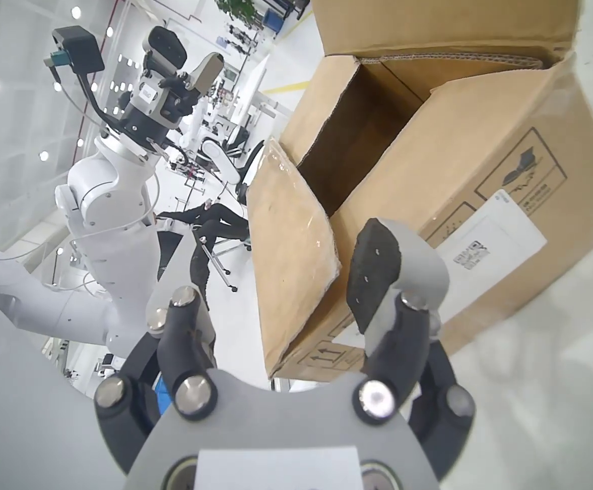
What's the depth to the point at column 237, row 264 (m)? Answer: Around 2.78 m.
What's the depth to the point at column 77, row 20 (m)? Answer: Around 4.66 m.
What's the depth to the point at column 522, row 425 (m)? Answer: Around 0.17 m.
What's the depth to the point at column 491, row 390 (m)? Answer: Around 0.19 m.
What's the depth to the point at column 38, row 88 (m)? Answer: Around 4.40 m.
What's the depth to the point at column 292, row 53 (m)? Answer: Around 3.63 m.
